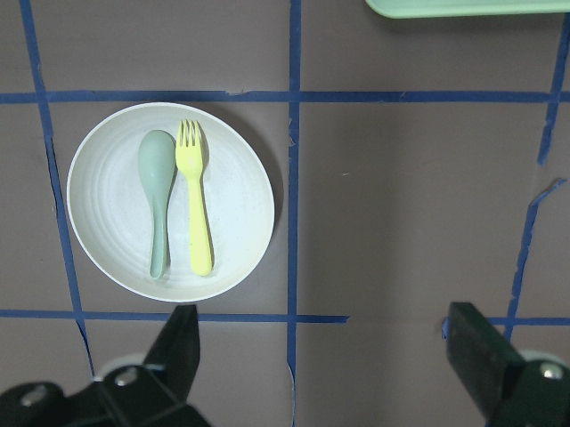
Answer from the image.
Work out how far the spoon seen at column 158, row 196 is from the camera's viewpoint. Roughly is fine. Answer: ~403 millimetres
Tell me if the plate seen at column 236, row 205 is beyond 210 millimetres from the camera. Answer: yes
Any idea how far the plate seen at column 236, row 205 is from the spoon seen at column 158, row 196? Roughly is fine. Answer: ~76 millimetres
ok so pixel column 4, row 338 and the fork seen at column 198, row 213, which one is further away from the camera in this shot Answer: pixel column 4, row 338
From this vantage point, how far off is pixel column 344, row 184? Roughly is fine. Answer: ~410 millimetres
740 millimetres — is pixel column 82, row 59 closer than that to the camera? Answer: yes
